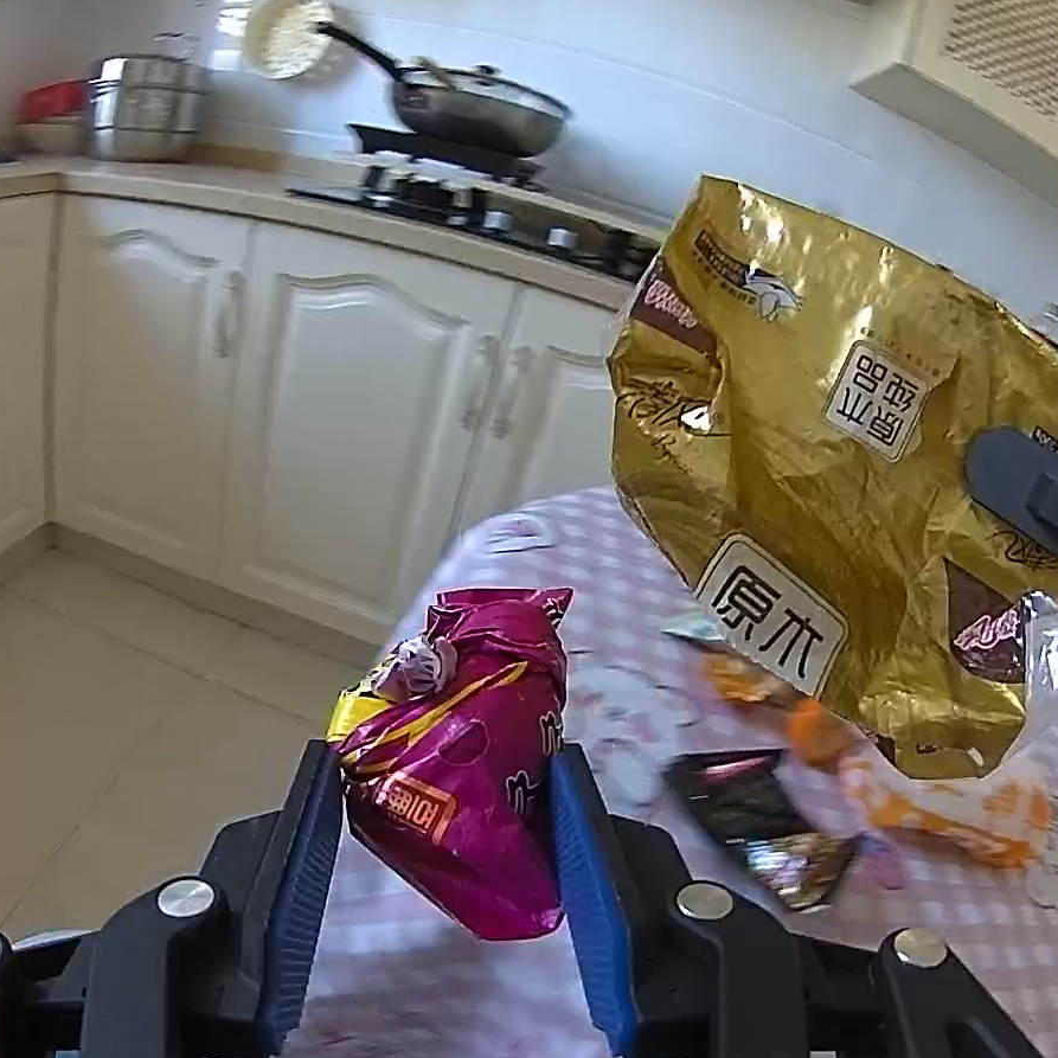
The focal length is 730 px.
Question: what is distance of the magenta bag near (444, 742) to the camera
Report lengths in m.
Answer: 0.115 meters

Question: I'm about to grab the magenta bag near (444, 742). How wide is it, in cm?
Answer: 3.4 centimeters

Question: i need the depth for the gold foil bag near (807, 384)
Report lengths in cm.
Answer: 14.8 centimeters

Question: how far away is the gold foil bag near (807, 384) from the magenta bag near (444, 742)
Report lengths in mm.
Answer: 114 millimeters

